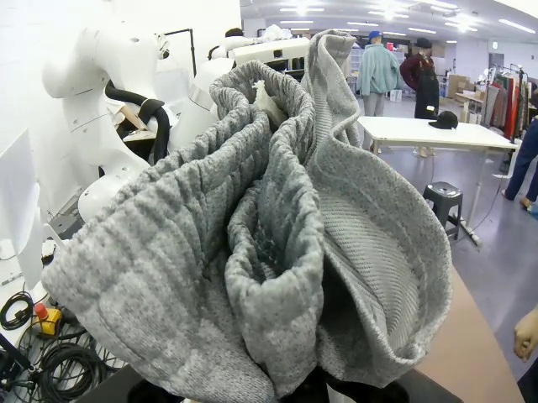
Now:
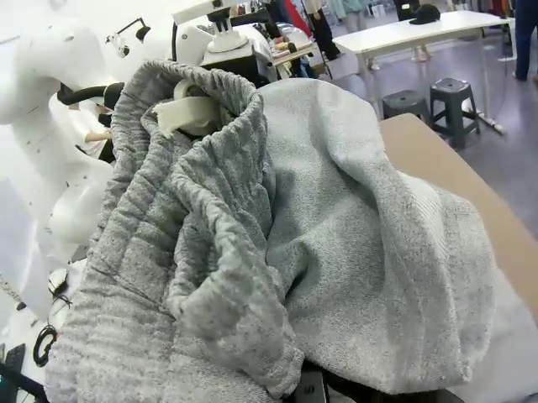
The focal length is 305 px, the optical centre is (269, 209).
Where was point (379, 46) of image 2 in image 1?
[397, 139]
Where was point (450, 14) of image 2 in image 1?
[466, 126]
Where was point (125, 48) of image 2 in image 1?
[166, 51]
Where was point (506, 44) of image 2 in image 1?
[504, 162]
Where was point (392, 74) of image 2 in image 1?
[390, 160]
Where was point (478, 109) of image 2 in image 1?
[462, 217]
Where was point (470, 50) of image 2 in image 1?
[469, 159]
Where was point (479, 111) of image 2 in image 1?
[462, 218]
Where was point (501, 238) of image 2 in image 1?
[469, 330]
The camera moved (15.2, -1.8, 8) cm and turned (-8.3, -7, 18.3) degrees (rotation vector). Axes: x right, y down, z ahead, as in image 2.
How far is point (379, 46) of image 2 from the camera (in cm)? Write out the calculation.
Match in image 1: (397, 139)
Lens distortion: too large to triangulate
Depth ~ 141.4 cm
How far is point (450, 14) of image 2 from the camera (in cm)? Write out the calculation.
Match in image 1: (466, 126)
Lens distortion: too large to triangulate
Depth ~ 158.0 cm
